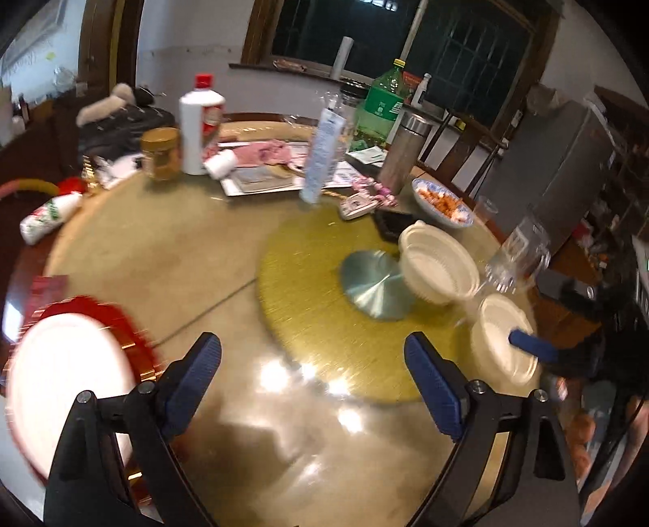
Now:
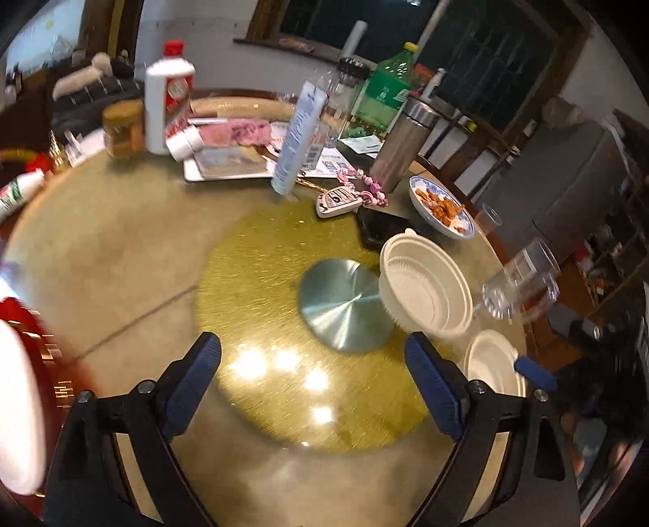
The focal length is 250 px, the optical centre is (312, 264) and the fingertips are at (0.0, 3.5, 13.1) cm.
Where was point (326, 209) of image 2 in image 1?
[350, 212]
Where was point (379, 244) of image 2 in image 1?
[396, 235]
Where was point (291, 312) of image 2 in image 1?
[336, 293]
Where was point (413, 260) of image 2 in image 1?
[425, 247]
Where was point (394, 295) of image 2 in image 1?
[415, 272]
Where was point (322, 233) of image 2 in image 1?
[349, 231]
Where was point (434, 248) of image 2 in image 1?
[441, 234]
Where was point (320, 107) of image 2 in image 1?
[340, 129]
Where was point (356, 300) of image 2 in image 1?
[385, 279]
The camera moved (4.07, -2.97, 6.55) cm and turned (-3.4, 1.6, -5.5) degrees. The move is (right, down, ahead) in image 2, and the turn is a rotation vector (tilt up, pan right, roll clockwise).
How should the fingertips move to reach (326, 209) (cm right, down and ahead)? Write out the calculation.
In image 1: (350, 212)
Lens distortion: small
With the camera's turn undone = (350, 212) rotated by (3.4, -1.6, 5.5) degrees = (349, 200)
Parallax in x = 349 - 326 = 23 px
Pixels from centre = 349 - 312 = 37 px
Depth = (focal length * move right - pixels from centre * move ahead) / parallax = (250 * 4.07 - 37 * 6.55) / 23 = (1017.5 - 242.35) / 23 = 775.15 / 23 = 33.7 cm
Right of the camera = (x - centre x) * depth / focal length = (326 - 312) * 33.7 / 250 = 1.9 cm
Down from the camera = (y - centre y) * depth / focal length = (209 - 264) * 33.7 / 250 = -7.4 cm
Offset = (right, down, depth) - fingertips = (1.9, -7.4, 33.7) - (0.0, 3.5, 13.1) = (1.9, -10.9, 20.6) cm
Between the fingers? no
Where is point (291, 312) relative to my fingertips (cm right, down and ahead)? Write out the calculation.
In image 1: (336, 293)
Lens distortion: small
With the camera's turn undone = (336, 293) rotated by (3.4, -1.6, 5.5) degrees = (327, 280)
Parallax in x = 327 - 291 = 36 px
Pixels from centre = 327 - 312 = 15 px
Depth = (focal length * move right - pixels from centre * move ahead) / parallax = (250 * 4.07 - 15 * 6.55) / 36 = (1017.5 - 98.25) / 36 = 919.25 / 36 = 25.5 cm
Right of the camera = (x - centre x) * depth / focal length = (291 - 312) * 25.5 / 250 = -2.1 cm
Down from the camera = (y - centre y) * depth / focal length = (312 - 264) * 25.5 / 250 = 4.9 cm
Offset = (right, down, depth) - fingertips = (-2.1, 4.9, 25.5) - (0.0, 3.5, 13.1) = (-2.1, 1.4, 12.4) cm
Between the fingers? no
